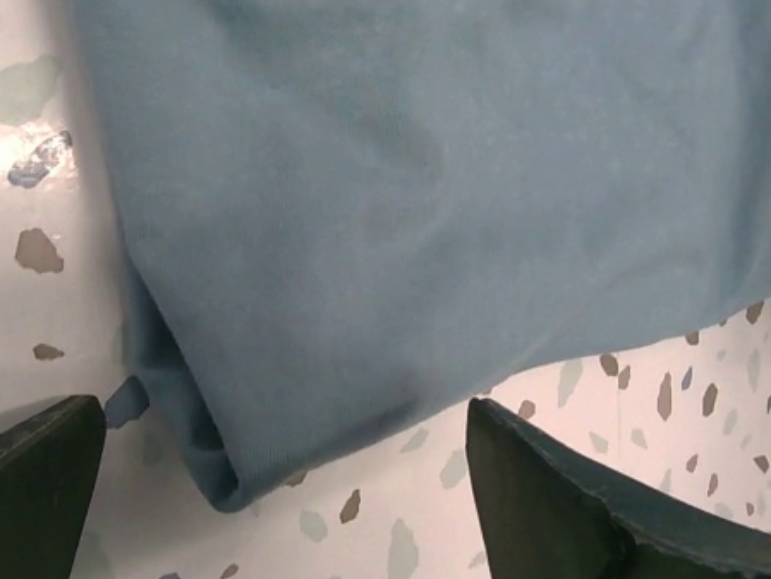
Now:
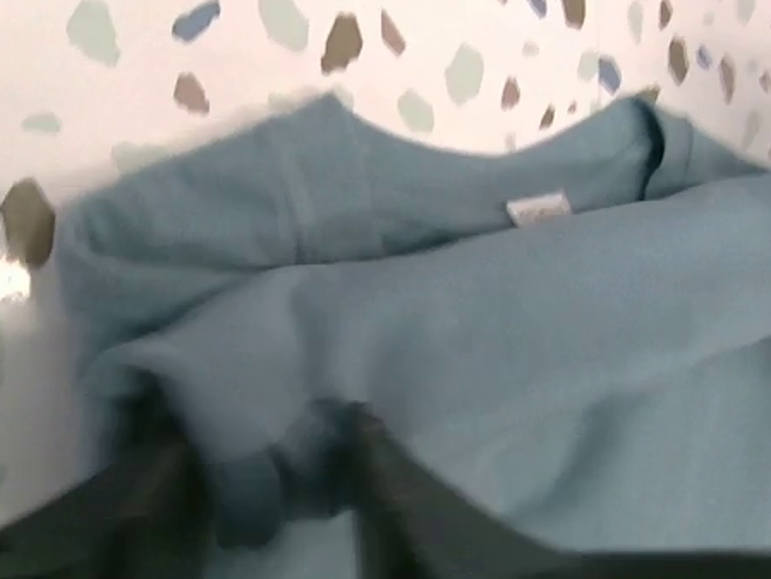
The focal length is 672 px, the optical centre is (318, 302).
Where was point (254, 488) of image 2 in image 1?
out of view
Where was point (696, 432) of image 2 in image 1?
out of view
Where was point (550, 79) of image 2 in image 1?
out of view
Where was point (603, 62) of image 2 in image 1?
out of view
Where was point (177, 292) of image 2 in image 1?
out of view
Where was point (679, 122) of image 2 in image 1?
out of view
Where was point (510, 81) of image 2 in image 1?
out of view
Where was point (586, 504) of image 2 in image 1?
out of view
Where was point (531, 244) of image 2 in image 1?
out of view
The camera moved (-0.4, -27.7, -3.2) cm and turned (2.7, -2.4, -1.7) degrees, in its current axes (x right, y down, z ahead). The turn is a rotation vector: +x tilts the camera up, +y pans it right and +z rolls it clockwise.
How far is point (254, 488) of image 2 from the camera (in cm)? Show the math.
In image 1: out of view, so can't triangulate
Depth ≈ 13.7 cm
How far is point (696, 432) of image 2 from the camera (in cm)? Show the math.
In image 1: out of view, so can't triangulate
Depth ≈ 26.5 cm
